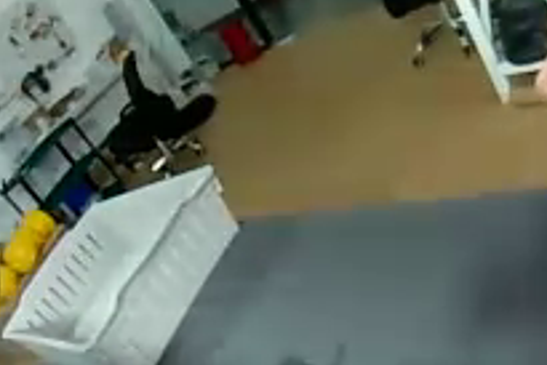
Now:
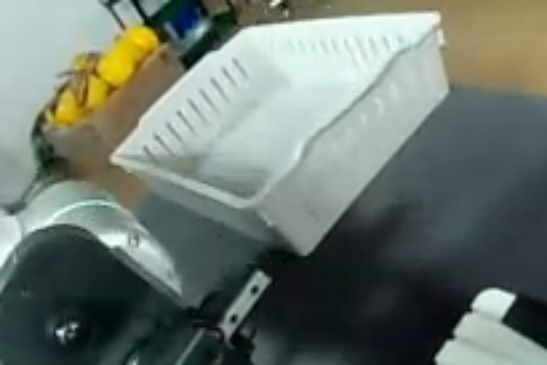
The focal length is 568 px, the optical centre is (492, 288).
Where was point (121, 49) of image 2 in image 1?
[22, 235]
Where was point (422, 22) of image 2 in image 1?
[201, 174]
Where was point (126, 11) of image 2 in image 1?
[21, 197]
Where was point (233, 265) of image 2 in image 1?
out of view
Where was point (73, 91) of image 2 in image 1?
out of view
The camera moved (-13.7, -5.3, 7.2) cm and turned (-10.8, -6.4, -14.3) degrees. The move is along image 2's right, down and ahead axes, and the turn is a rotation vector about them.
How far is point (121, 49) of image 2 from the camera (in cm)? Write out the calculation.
In image 1: (22, 235)
Lens distortion: too large to triangulate
Estimated depth: about 231.7 cm
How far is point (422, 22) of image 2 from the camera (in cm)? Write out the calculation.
In image 1: (201, 174)
Lens distortion: too large to triangulate
Estimated depth: about 45.5 cm
